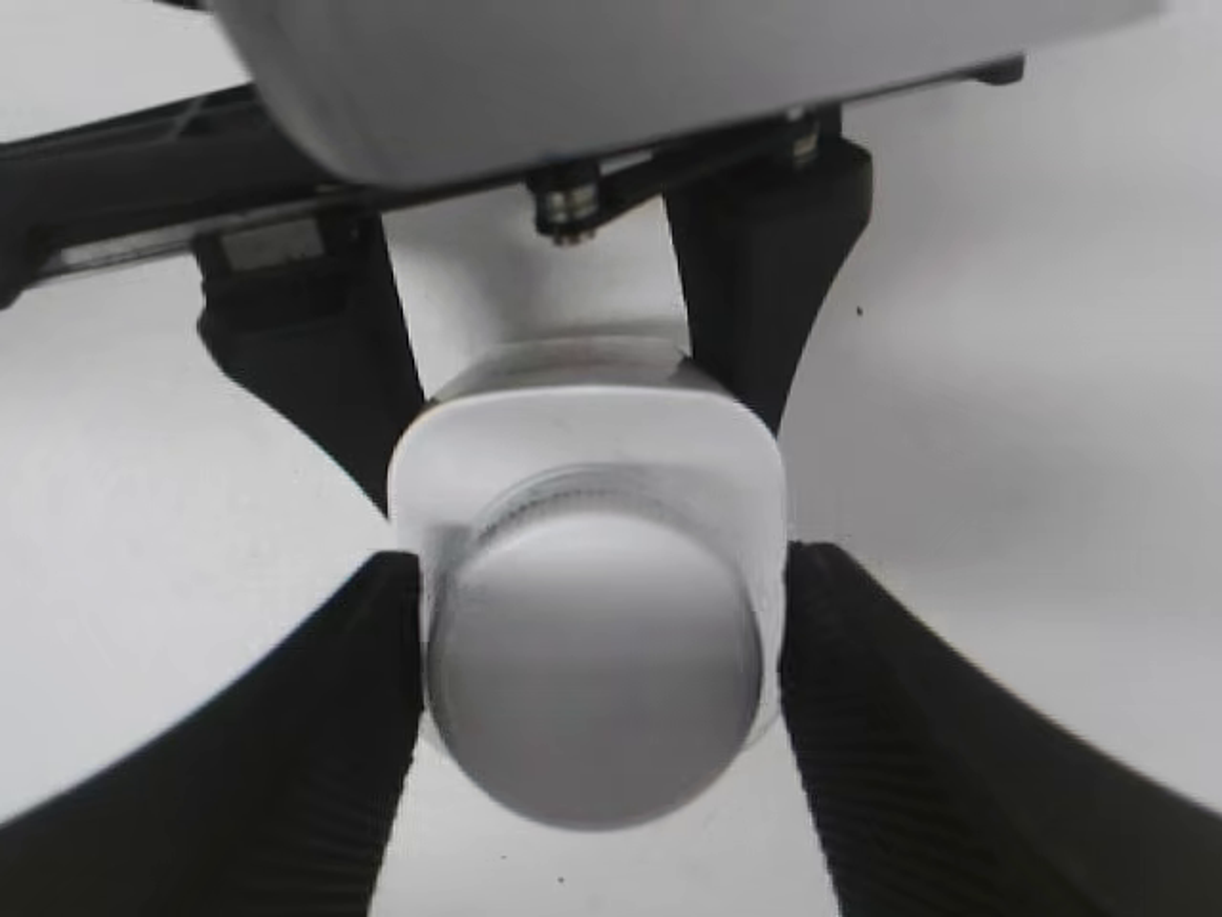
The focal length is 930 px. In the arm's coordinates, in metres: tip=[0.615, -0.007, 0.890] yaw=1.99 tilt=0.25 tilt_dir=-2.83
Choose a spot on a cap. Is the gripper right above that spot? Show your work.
Cap: at (592, 669)
Going straight down, the gripper lands at: (606, 620)
Error right in the image ≈ -0.002 m
Error up in the image ≈ 0.001 m
Image right, in the arm's axes = (cos(yaw), sin(yaw)) = (cos(1.99), sin(1.99)) = (-0.407, 0.913)
Image up, in the arm's axes = (-sin(yaw), cos(yaw)) = (-0.913, -0.407)
Move = error right · image right + error up · image up = -0.002 · (-0.407, 0.913) + 0.001 · (-0.913, -0.407) = (0.000, -0.002) m
Target = tip + move = (0.615, -0.007) + (0.000, -0.002) = (0.615, -0.009) m
Length of the move = √(0.000² + (-0.002)²) = 0.002 m
Lined up (within 0.02 m)? 0.002 < 0.02, so yes
